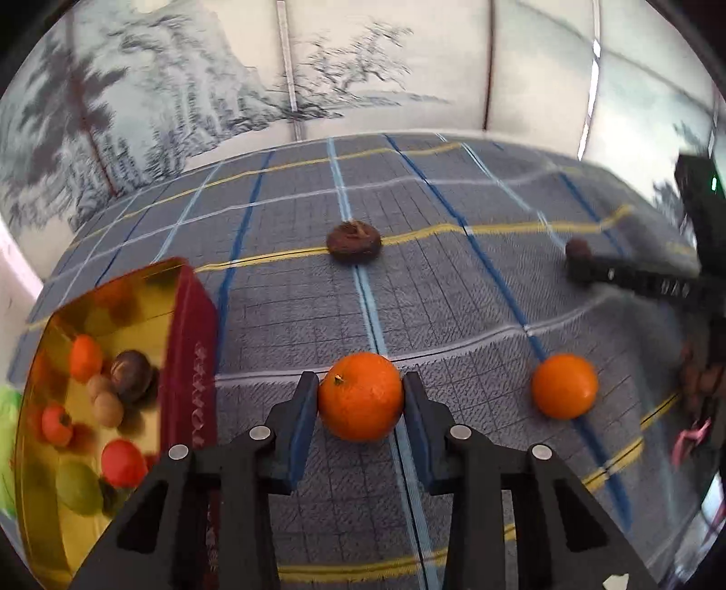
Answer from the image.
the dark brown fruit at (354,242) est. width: 3.9 cm.
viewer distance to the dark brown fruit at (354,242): 19.4 cm.
